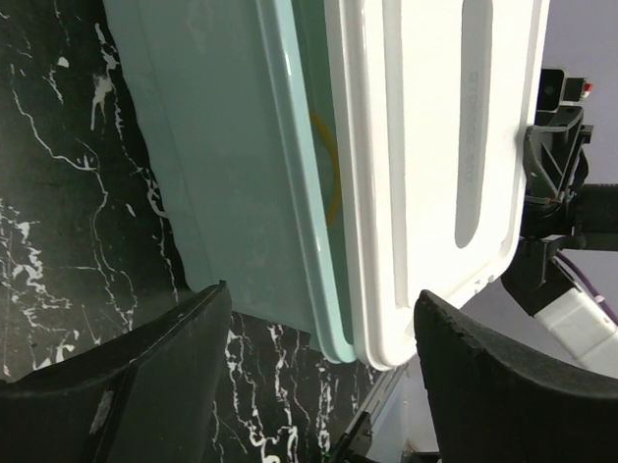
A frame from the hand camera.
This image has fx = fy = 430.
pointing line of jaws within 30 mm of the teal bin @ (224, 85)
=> no
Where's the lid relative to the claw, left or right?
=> right
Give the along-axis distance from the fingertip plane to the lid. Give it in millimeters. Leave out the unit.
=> 164
